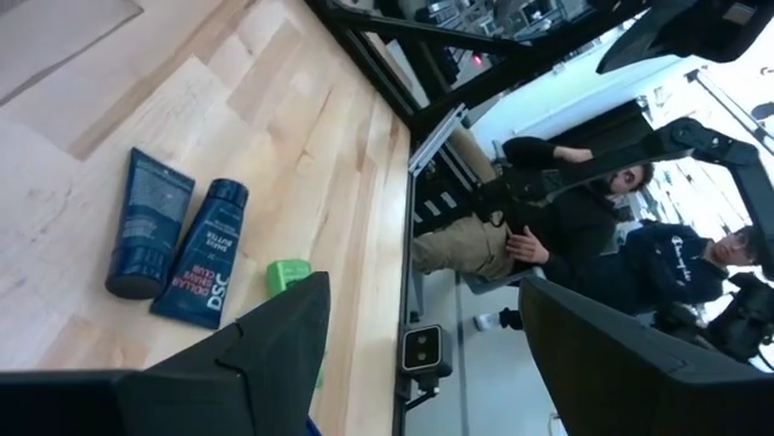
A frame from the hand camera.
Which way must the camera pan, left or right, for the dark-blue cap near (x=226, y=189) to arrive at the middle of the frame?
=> left
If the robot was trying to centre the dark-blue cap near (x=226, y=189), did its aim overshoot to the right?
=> yes
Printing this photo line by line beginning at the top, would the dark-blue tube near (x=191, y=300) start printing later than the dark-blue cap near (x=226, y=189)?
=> yes
